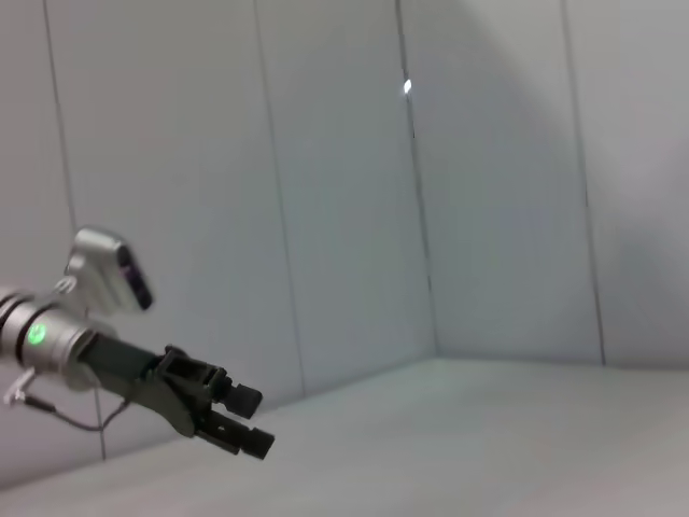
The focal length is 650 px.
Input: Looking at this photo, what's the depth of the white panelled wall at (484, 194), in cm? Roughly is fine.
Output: around 132 centimeters
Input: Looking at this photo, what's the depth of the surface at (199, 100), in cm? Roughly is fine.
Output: around 111 centimeters
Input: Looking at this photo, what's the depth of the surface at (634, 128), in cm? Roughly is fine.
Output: around 109 centimeters
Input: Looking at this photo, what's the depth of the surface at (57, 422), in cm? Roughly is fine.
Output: around 92 centimeters
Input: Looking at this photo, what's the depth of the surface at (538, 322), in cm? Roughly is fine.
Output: around 127 centimeters
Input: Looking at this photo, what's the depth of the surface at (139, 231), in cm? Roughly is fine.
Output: around 101 centimeters
